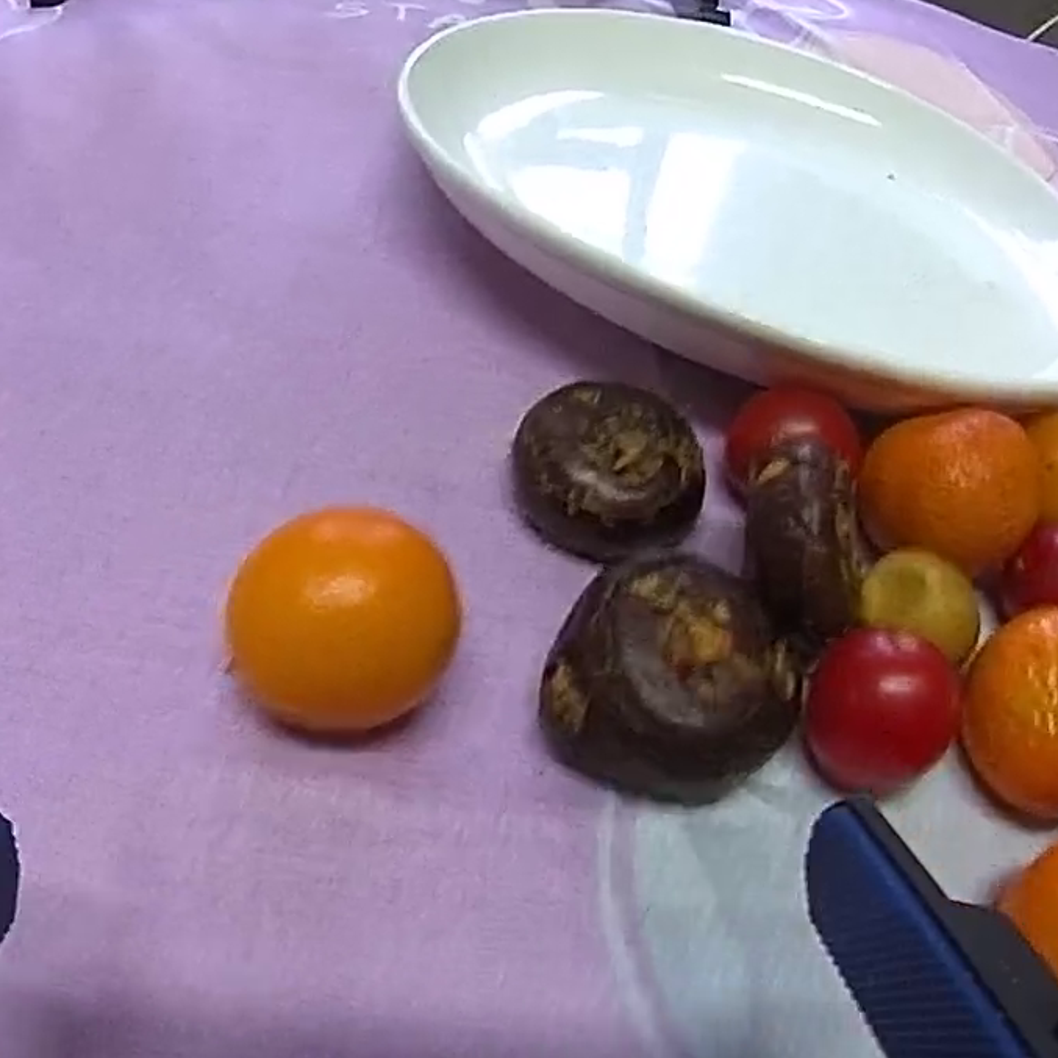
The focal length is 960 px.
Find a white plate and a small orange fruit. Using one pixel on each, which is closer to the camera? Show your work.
White plate: pixel (755, 207), depth ~ 29.9 cm
Small orange fruit: pixel (339, 616), depth ~ 14.8 cm
Compare the depths: 14.8 < 29.9
Answer: small orange fruit
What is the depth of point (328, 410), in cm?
22.0
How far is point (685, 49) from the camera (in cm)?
35.7
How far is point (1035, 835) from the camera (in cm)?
16.0
